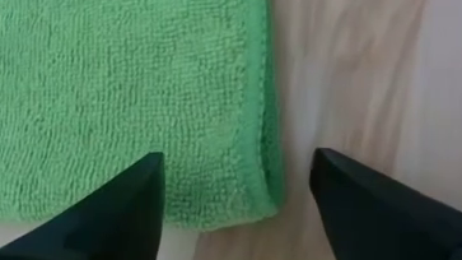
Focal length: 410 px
Is the green towel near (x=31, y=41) to the gripper's left or to its right? Left, as far as I can tell.
tcp to the green towel along the approach axis, how far 3.7 cm more.
To point directly at the green towel, which way does the arm need to shift in the wrist camera view, upward or downward? It's up.
